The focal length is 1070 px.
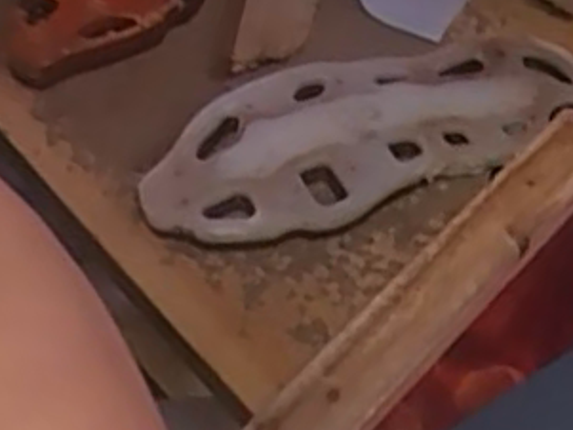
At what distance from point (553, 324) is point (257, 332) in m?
0.22

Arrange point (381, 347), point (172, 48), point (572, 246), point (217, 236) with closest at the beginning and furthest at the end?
point (381, 347) < point (572, 246) < point (217, 236) < point (172, 48)

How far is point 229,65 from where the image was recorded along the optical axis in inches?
28.94

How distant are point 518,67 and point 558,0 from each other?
0.07 meters

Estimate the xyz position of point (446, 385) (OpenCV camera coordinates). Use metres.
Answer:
(0.067, 0.071, 0.449)

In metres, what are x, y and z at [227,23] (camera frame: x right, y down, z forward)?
(-0.041, -0.134, 0.750)

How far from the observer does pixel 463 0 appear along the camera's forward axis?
76.6cm

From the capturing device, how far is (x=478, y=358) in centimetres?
45.2

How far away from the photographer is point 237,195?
0.66 metres

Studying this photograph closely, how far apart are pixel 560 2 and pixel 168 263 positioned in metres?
0.34

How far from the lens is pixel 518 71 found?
2.340ft

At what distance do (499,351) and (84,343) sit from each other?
21.3 centimetres

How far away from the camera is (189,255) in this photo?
0.66m

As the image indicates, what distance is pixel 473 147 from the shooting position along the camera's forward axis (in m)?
0.67

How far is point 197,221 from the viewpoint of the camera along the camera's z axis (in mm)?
652

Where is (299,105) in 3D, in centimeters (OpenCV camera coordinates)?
(0.9, -7.1, 69.5)

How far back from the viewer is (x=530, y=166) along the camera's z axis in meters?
0.48

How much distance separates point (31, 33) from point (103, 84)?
5.7cm

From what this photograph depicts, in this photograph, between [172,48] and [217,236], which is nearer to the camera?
[217,236]

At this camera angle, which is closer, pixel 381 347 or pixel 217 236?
pixel 381 347

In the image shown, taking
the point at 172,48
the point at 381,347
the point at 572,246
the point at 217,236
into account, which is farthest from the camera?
the point at 172,48

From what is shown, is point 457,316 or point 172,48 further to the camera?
point 172,48

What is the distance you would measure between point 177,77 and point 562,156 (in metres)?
0.33
